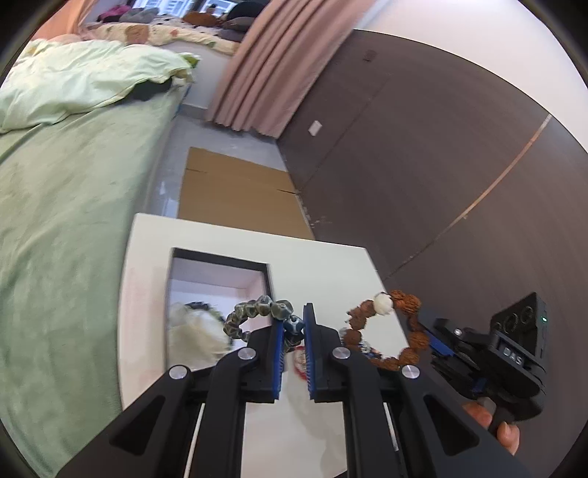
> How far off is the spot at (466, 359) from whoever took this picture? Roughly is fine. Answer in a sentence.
The depth of the spot at (466, 359) is 15 cm.
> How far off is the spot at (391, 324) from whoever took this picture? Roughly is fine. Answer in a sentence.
The depth of the spot at (391, 324) is 38 cm.
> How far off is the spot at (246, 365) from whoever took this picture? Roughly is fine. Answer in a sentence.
The depth of the spot at (246, 365) is 7 cm.
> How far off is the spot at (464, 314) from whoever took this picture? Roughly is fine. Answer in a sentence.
The depth of the spot at (464, 314) is 54 cm.
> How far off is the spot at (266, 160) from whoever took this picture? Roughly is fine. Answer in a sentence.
The depth of the spot at (266, 160) is 145 cm.
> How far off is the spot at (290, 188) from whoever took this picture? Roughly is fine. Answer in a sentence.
The depth of the spot at (290, 188) is 138 cm.
